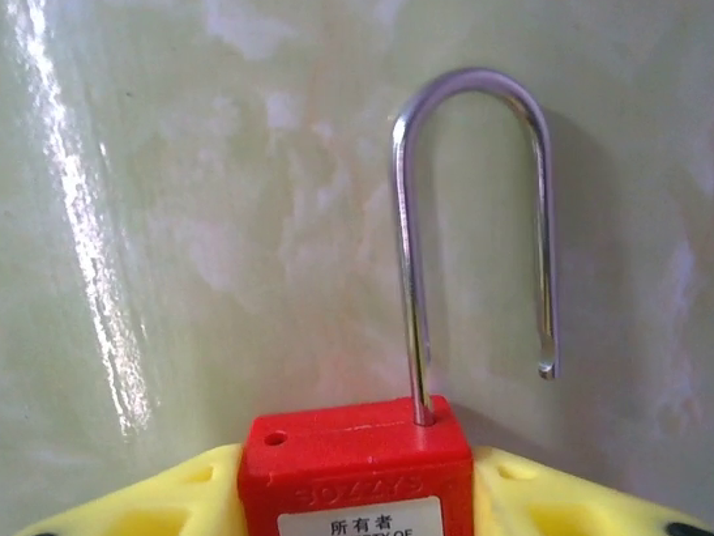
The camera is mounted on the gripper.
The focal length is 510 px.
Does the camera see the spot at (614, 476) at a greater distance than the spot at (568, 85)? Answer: Yes.
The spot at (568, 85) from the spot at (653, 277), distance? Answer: 0.041 m.
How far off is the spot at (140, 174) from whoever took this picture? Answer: 0.087 m.
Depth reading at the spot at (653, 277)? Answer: 0.098 m.
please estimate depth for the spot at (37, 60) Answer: 0.081 m.
